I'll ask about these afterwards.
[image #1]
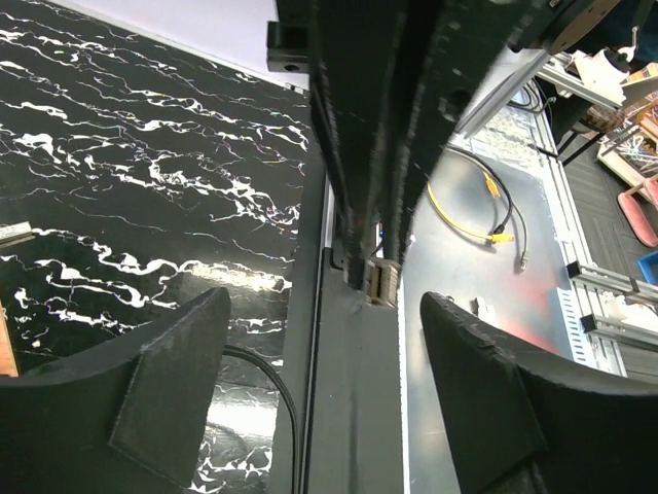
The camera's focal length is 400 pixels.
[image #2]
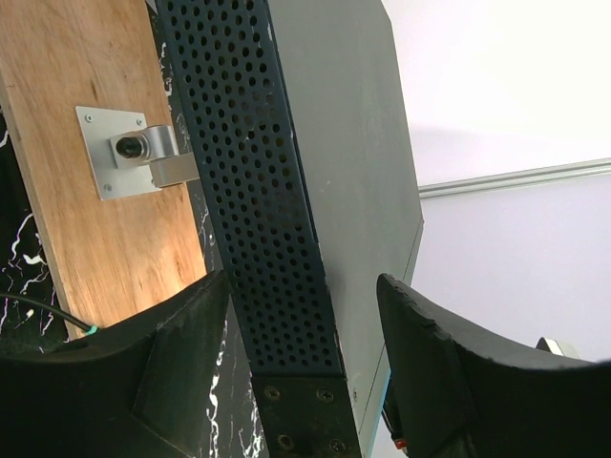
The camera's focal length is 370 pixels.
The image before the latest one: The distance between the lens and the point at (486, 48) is 3.8 in.
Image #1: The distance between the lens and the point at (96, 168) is 20.1 in.
